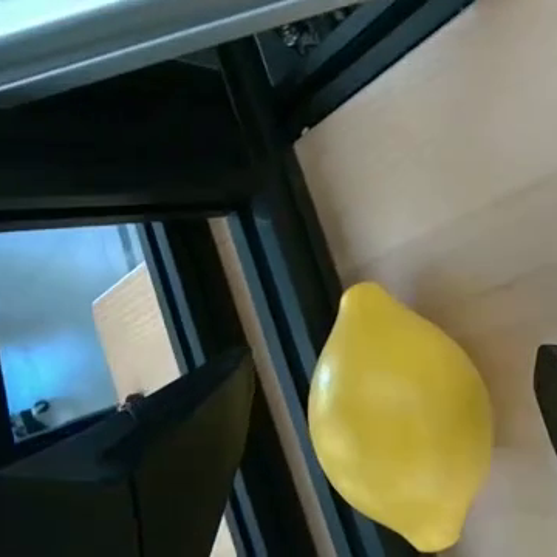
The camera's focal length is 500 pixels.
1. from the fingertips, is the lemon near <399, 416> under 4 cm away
Yes
